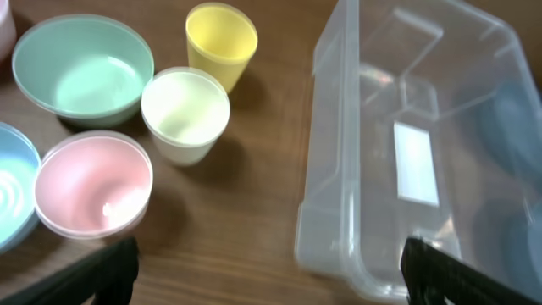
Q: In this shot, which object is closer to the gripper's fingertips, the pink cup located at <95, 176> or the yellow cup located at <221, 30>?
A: pink cup
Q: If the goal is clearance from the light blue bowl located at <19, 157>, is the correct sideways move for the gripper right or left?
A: right
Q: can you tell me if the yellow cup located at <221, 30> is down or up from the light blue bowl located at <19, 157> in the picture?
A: up
